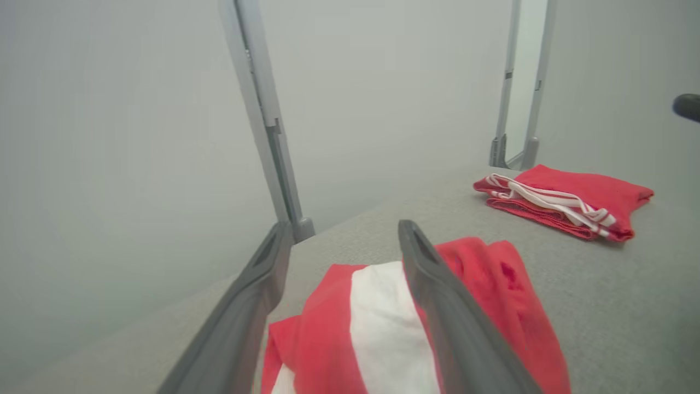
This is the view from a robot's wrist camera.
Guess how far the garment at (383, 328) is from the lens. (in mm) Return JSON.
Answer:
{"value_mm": 141}
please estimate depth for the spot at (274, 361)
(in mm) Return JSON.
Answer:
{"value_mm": 220}
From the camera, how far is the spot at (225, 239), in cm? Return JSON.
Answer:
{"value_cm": 58.6}
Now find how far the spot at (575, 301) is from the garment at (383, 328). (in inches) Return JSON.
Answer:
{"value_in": 8.3}
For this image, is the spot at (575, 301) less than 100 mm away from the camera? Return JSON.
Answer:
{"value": false}
